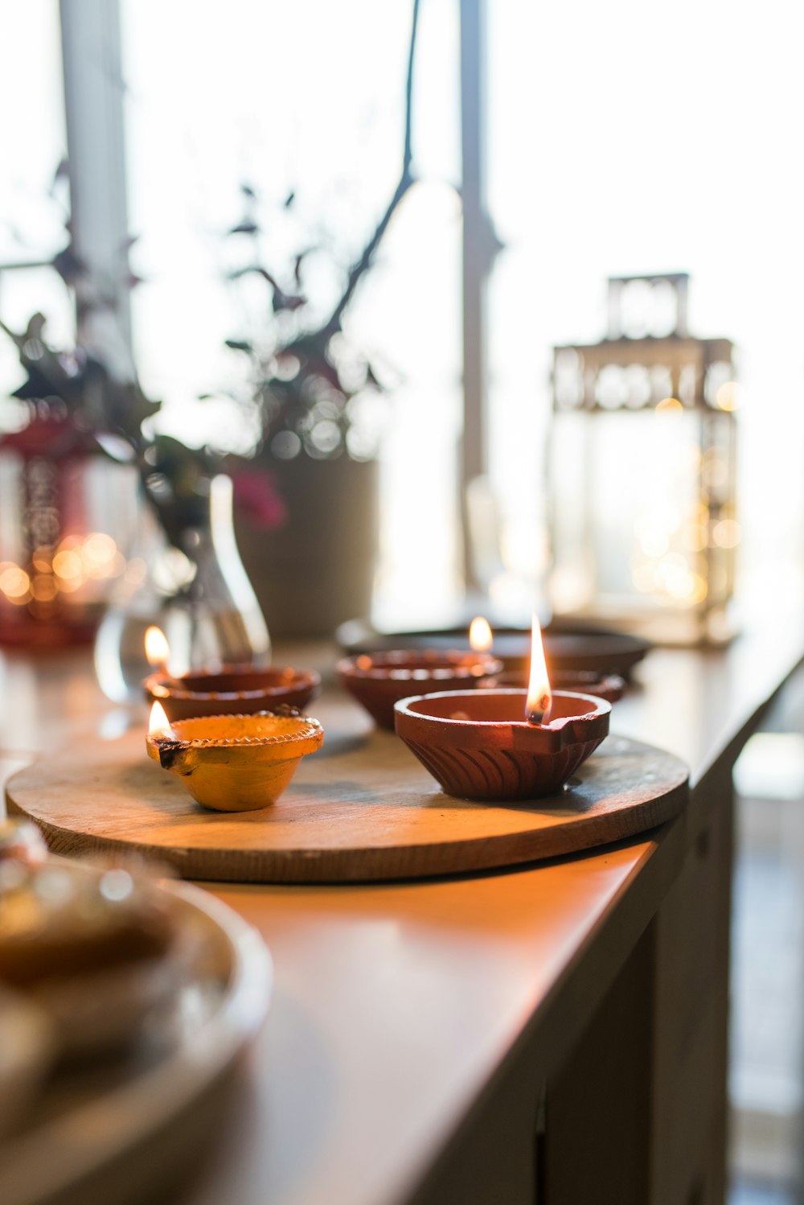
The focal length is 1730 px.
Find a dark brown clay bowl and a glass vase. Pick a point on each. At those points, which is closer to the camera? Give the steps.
Dark brown clay bowl: at (501, 742), depth ≈ 64.4 cm
Glass vase: at (182, 602), depth ≈ 94.6 cm
Comparison: 64.4 < 94.6
Closer: dark brown clay bowl
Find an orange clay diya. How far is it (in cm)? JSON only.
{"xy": [234, 754], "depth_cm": 63.9}
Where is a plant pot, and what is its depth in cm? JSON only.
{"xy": [314, 544], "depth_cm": 117.7}
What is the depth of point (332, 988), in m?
0.551
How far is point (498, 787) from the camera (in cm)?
65.4
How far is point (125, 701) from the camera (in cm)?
93.0
